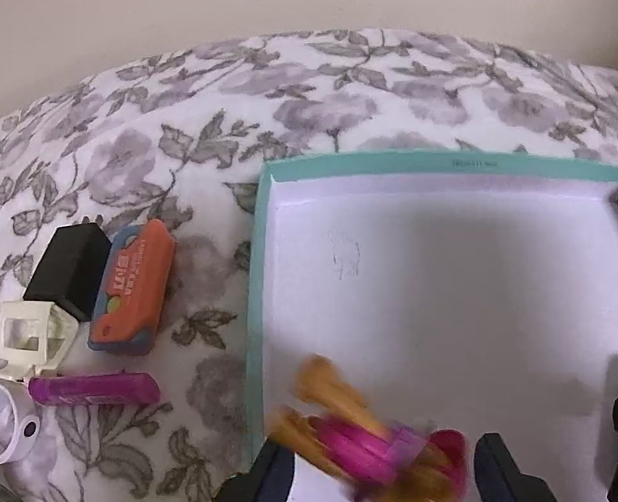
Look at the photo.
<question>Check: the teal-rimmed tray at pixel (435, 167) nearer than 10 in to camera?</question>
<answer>yes</answer>
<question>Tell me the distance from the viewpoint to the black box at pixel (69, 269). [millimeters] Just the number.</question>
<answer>193</answer>
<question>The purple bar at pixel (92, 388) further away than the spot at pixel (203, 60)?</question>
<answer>no</answer>
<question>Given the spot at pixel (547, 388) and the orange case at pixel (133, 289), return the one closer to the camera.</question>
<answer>spot at pixel (547, 388)</answer>
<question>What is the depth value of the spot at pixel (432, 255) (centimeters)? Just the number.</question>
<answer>19.7</answer>
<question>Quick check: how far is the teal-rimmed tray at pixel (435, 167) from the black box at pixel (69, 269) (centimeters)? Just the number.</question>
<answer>20.9</answer>
